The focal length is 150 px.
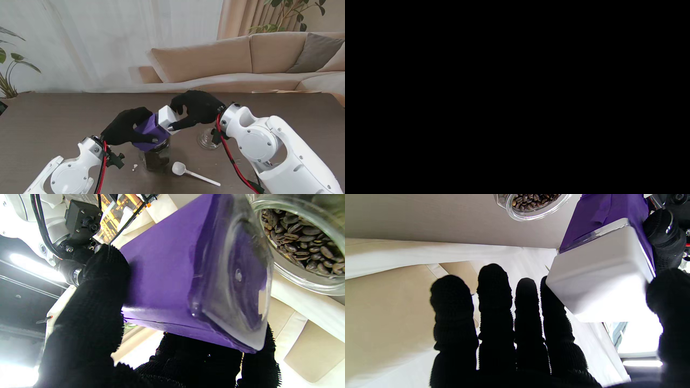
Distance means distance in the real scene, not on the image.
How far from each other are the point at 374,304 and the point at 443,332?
1.125ft

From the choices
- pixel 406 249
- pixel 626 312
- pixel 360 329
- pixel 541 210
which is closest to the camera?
pixel 626 312

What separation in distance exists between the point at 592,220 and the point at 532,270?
57.9cm

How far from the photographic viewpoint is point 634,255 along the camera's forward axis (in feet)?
0.250

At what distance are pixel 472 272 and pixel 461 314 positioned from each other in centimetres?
43.3

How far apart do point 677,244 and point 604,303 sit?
0.306ft

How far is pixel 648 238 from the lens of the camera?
0.118m

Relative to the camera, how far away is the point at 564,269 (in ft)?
0.312

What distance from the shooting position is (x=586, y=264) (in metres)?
0.087

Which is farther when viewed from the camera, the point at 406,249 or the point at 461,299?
the point at 406,249

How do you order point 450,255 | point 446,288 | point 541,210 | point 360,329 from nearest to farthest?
point 446,288, point 541,210, point 360,329, point 450,255

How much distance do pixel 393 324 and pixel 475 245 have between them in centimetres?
33.4

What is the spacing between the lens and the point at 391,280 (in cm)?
32.7

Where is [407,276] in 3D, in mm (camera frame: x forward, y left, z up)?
(349, 272, 32)

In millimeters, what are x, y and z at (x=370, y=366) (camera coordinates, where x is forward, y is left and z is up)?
(258, 271, -137)

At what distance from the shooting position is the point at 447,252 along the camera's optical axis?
43.9 centimetres

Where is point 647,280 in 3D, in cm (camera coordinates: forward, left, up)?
(7.8, -6.7, 0.5)

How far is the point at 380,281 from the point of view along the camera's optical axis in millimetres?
316

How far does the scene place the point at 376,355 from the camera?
0.268 m

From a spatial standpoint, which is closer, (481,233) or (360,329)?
(360,329)

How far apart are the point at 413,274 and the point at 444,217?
159 mm

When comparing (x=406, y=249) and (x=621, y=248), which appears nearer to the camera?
(x=621, y=248)

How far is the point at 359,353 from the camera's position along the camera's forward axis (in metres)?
0.256
